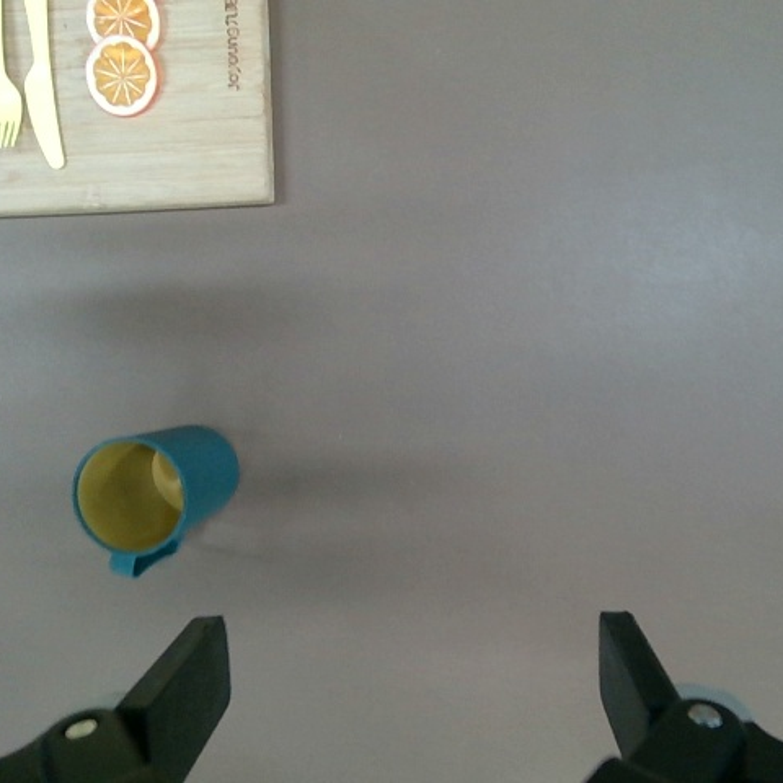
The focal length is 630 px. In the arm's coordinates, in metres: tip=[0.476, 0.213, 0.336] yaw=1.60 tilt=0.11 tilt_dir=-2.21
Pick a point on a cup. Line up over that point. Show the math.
Cup: at (145, 488)
Going straight down, the gripper lands at: (476, 449)
Error right in the picture: about -0.262 m
Error up in the picture: about -0.028 m
Picture right, in the arm's axes = (cos(yaw), sin(yaw)) = (cos(1.60), sin(1.60)) = (-0.029, 1.000)
Picture up, in the arm's axes = (-sin(yaw), cos(yaw)) = (-1.000, -0.029)
Move = error right * picture right + error up * picture up = -0.262 * (-0.029, 1.000) + (-0.028) * (-1.000, -0.029) = (0.036, -0.261) m
Goal = tip + move = (0.476, 0.213) + (0.036, -0.261) = (0.512, -0.048) m
Length of the move = sqrt(0.036^2 + (-0.261)^2) = 0.263 m
Lined up before the move (within 0.02 m)? 0.263 >= 0.02, so no
